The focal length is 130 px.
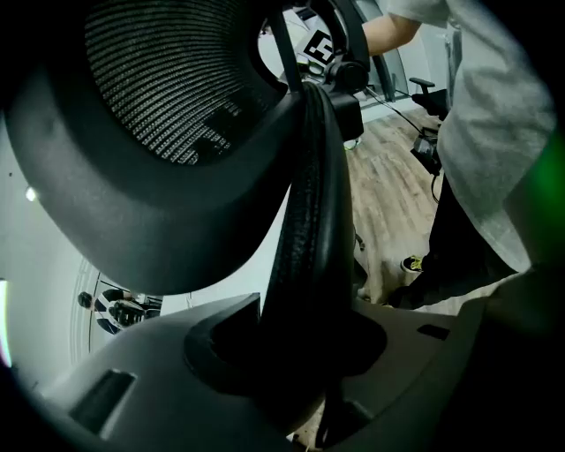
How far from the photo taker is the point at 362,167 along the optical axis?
1190 millimetres

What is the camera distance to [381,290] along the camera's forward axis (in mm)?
708

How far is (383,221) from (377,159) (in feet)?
2.367

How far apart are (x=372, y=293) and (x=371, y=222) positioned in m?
0.536

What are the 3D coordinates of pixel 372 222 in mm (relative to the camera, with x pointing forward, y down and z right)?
(936, -32, 707)

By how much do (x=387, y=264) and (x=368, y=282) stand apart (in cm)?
18.5

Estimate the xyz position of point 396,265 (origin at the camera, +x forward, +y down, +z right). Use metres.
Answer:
(0.712, 0.257, 0.764)

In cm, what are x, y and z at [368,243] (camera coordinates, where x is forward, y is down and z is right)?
(89.4, 12.2, 64.5)

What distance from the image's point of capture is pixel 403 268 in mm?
668

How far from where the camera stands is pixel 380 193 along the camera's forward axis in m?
0.978

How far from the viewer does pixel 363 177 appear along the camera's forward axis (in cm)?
113.7

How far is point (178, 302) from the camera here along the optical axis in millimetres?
587

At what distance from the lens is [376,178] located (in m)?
1.049

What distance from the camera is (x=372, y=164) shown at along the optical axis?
3.690 ft

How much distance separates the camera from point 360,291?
0.784 metres
